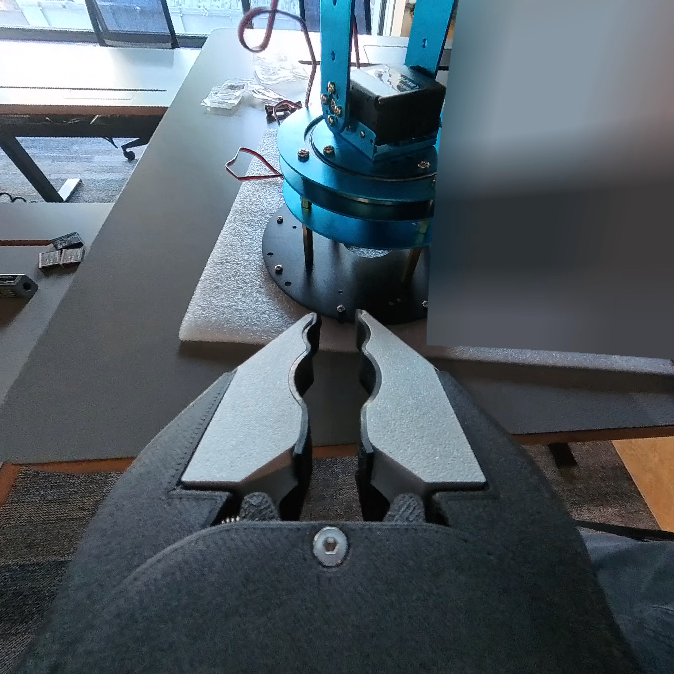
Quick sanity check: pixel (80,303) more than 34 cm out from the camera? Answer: No
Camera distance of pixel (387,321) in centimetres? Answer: 18.6
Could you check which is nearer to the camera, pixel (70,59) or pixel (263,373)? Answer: pixel (263,373)
